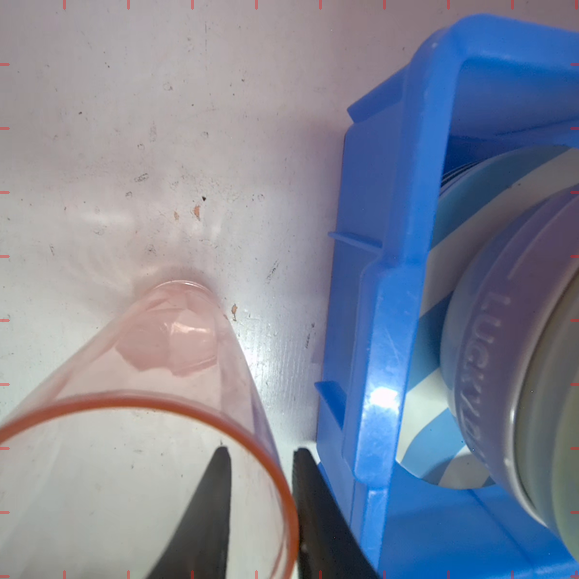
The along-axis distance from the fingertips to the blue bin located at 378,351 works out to 40 millimeters.
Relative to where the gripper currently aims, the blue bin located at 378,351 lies 46 millimeters right and 10 millimeters up.
